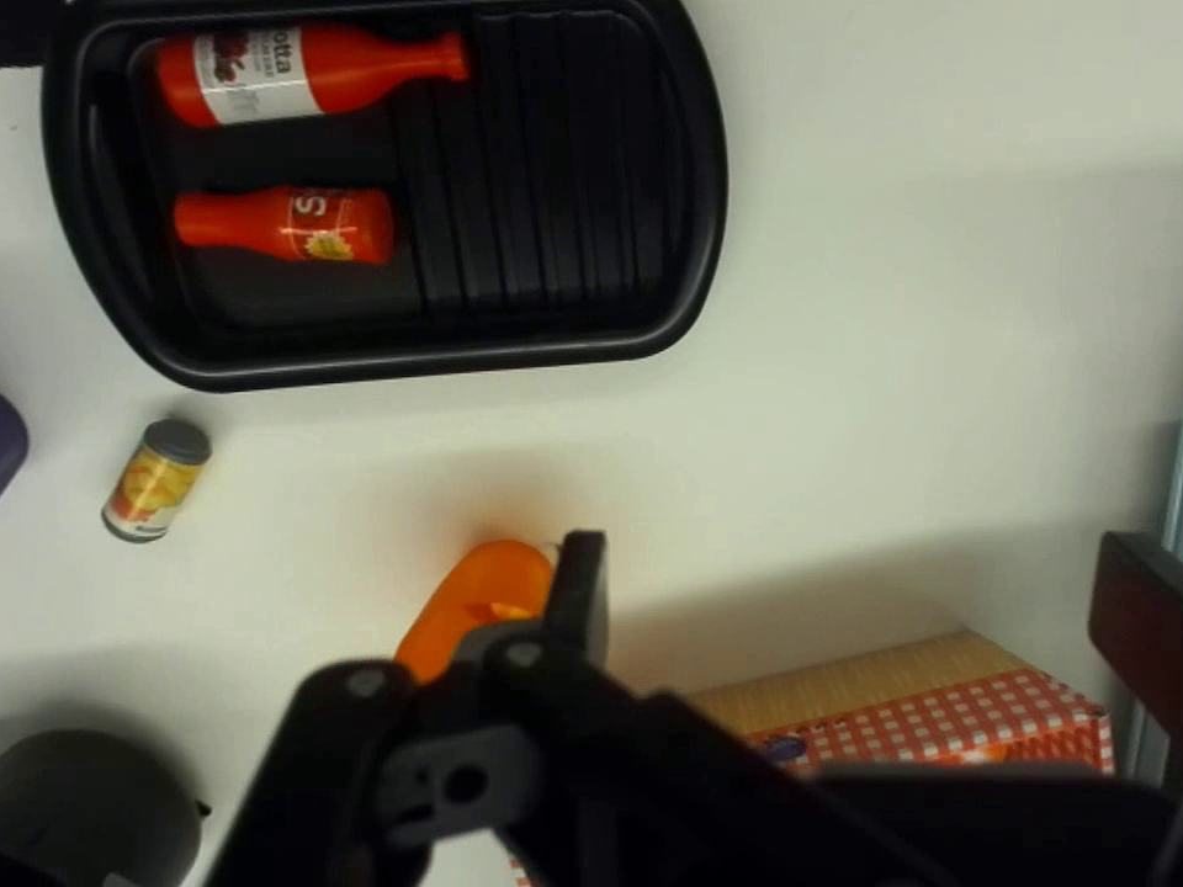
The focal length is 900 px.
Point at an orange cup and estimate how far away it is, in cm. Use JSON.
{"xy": [459, 604], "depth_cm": 39.9}
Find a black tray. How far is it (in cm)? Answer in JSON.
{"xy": [545, 162], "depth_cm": 37.2}
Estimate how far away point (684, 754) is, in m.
0.09
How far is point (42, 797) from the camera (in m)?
0.41
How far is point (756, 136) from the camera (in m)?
0.38
